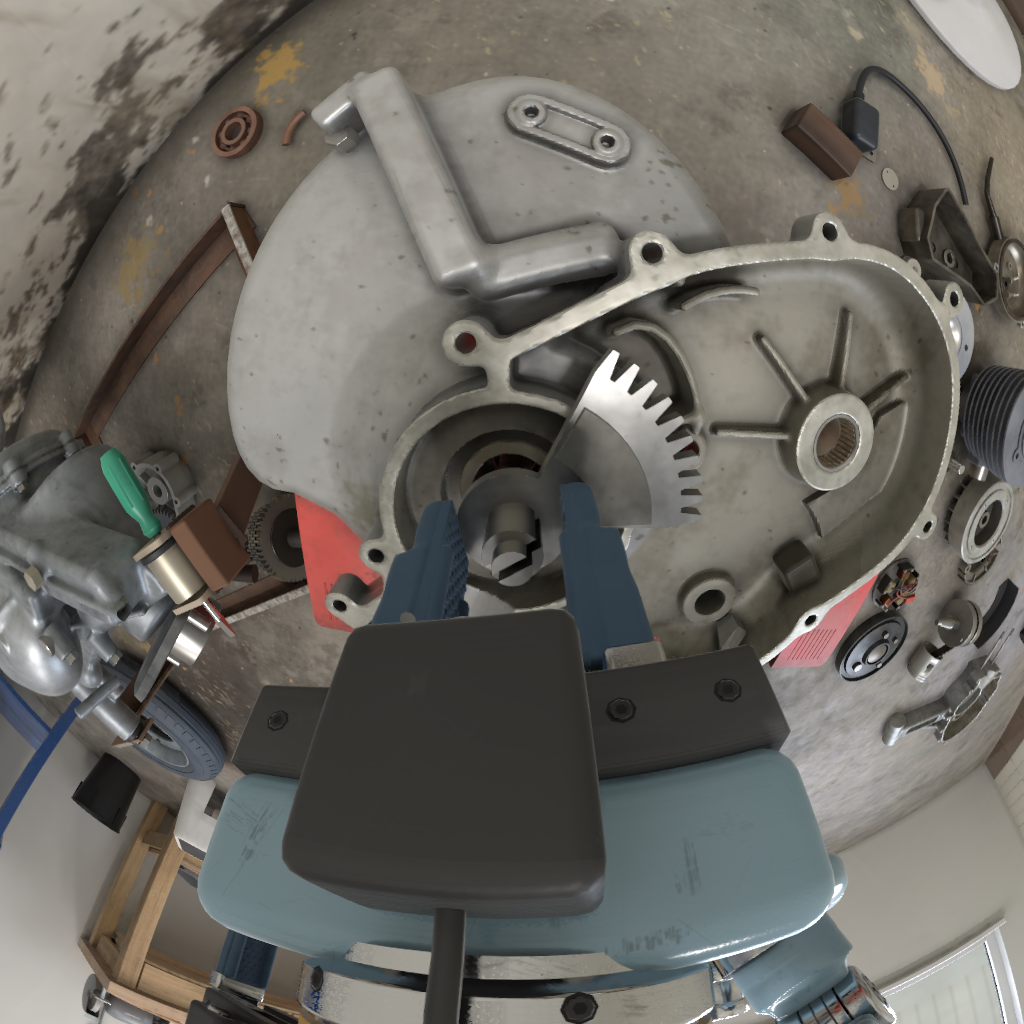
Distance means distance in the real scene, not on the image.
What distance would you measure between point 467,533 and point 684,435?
0.283 ft

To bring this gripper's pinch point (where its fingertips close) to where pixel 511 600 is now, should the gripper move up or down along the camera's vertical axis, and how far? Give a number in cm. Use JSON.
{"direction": "down", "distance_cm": 3.5}

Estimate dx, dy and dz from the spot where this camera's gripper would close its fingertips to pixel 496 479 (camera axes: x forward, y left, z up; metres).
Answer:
(-0.004, 0.005, 0.016)

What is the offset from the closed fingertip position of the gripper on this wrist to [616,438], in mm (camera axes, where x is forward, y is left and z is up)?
(-14, -35, 29)

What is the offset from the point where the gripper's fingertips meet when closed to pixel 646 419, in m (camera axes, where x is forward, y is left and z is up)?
(-0.015, -0.045, 0.036)

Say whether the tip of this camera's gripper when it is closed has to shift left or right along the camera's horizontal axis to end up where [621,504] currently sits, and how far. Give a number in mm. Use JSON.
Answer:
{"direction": "right", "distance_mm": 39}

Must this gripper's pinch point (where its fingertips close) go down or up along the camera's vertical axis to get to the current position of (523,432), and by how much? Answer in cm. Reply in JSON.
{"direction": "up", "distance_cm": 3.8}

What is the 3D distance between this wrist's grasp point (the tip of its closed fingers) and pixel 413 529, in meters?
0.055

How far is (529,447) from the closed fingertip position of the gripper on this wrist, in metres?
0.041

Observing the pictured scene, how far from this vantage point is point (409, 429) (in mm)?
155

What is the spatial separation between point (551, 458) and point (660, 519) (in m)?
0.048

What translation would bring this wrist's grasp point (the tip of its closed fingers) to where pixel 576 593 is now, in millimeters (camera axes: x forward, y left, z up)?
(-55, -15, -14)

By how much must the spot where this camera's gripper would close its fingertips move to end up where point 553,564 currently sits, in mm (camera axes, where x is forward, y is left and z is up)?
(44, -19, -19)

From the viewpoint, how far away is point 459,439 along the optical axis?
176mm

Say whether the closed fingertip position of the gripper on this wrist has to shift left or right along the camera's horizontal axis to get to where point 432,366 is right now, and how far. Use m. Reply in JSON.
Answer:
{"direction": "left", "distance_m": 0.032}

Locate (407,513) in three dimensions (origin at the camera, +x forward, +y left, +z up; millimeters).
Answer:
(189, 45, -1)

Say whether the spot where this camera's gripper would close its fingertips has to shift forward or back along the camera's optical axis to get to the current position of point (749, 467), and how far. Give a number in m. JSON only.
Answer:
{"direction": "forward", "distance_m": 0.035}

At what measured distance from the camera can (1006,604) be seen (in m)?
0.510

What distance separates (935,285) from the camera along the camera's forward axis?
0.378 feet

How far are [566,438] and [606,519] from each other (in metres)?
0.034
